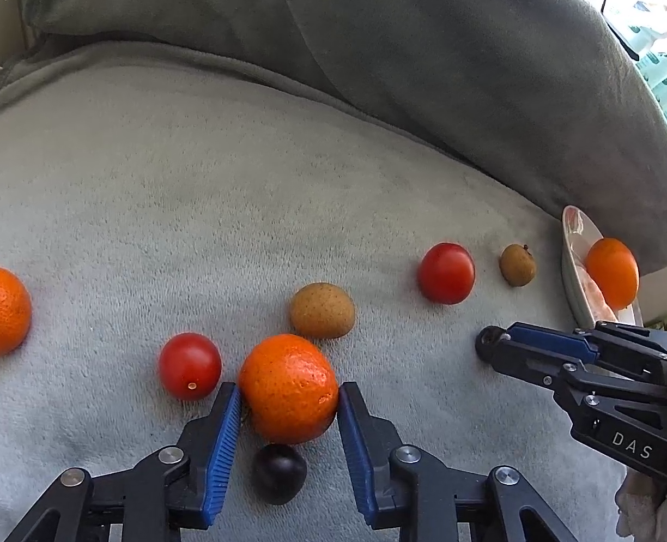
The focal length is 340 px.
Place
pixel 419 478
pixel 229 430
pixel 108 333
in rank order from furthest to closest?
pixel 108 333 → pixel 229 430 → pixel 419 478

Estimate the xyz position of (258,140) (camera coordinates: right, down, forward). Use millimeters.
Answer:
(-43, -80, 189)

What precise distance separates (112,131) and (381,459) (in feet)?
0.680

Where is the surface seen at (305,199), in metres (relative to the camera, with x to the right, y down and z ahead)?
(-0.015, -0.040, 0.182)

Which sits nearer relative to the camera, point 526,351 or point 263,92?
point 526,351

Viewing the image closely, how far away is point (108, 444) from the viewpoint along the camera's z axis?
0.093m

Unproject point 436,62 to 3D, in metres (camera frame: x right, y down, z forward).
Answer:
(0.076, -0.146, 0.195)

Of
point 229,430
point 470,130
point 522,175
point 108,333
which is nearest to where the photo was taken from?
point 229,430

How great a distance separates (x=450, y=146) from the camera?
0.864 feet

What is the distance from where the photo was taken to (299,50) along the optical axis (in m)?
0.200

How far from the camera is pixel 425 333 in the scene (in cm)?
17.4

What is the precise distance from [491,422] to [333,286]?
127 millimetres

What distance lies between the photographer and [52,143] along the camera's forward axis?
0.439ft

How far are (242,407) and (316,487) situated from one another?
49mm

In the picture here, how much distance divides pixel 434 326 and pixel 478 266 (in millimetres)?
68

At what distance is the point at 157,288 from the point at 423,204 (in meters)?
0.173

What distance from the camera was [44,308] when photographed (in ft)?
0.339

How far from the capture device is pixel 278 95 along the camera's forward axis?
21.9 cm

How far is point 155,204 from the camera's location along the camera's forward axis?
14.6 centimetres

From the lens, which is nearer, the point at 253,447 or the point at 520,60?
the point at 253,447

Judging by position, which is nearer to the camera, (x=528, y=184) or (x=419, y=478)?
(x=419, y=478)

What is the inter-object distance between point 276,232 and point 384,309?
0.068 m

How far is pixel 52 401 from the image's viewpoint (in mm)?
89
